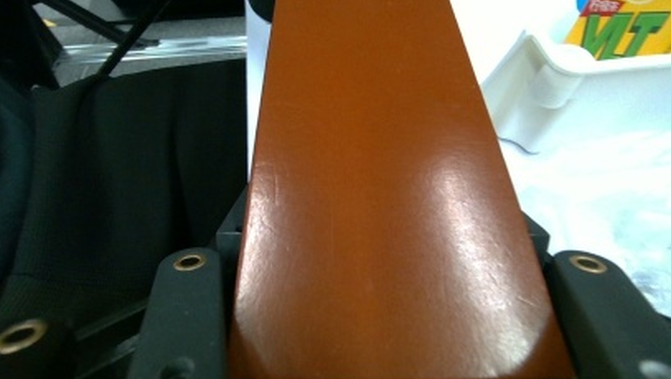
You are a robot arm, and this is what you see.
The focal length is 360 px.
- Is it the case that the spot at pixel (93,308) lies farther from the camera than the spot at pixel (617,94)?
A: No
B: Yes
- B
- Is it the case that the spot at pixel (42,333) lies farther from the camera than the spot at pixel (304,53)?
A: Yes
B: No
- B
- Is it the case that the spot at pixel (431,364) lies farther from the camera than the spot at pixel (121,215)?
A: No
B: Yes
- A
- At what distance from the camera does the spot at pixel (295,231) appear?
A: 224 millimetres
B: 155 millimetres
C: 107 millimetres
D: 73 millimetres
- D
